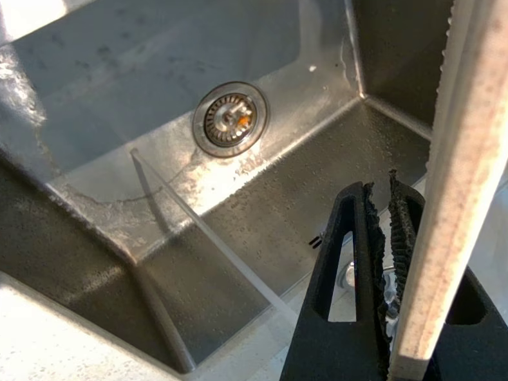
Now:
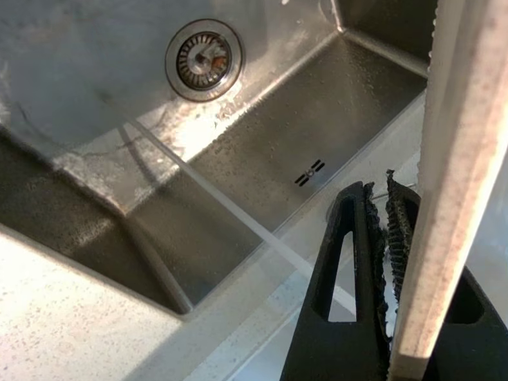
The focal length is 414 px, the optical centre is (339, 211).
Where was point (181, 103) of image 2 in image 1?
[203, 158]
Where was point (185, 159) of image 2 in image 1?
[200, 212]
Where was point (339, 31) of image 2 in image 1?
[361, 97]
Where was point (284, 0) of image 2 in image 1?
[311, 68]
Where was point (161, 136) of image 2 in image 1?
[180, 188]
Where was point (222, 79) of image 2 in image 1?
[245, 137]
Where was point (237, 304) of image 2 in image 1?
[240, 365]
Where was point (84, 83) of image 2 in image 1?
[114, 135]
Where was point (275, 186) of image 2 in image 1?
[288, 246]
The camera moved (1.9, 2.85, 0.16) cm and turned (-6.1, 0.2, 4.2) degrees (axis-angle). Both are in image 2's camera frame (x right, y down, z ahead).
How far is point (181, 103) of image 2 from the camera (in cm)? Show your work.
In image 1: (203, 158)
Lens distortion: small
With the camera's turn undone = (203, 158) rotated by (6.1, -0.2, -4.2) degrees = (194, 123)
Parallax in y = 123 - 103 = 20 px
Pixels from centre = 123 - 211 = -88 px
Depth = (focal length · move down - pixels from centre · move ahead) / parallax = (414 · 2.85 - (-88) · 0.16) / 20 = (1179.9 - (-14.08)) / 20 = 1193.98 / 20 = 59.7 cm
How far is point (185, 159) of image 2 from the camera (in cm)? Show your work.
In image 1: (200, 212)
Lens distortion: small
With the camera's turn undone = (200, 212) rotated by (6.1, -0.2, -4.2) degrees = (197, 178)
Parallax in y = 178 - 159 = 19 px
Pixels from centre = 178 - 211 = -33 px
Depth = (focal length · move down - pixels from centre · move ahead) / parallax = (414 · 2.85 - (-33) · 0.16) / 19 = (1179.9 - (-5.28)) / 19 = 1185.18 / 19 = 62.4 cm
